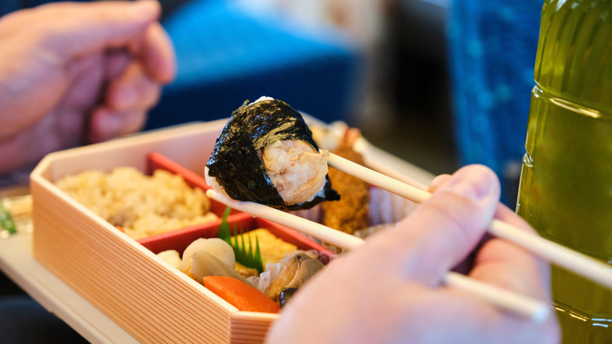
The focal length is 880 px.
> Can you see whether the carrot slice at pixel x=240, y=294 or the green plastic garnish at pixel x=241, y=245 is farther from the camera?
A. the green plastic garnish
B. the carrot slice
A. the green plastic garnish
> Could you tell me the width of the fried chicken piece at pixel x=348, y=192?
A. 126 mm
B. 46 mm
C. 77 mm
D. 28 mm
D. 28 mm
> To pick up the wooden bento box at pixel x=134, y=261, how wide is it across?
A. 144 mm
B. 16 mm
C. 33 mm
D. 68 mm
A. 144 mm
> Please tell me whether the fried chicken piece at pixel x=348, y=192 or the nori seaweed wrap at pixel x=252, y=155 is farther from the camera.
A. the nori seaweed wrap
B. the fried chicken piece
B. the fried chicken piece
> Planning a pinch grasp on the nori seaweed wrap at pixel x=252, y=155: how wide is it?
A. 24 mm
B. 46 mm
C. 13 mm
B. 46 mm
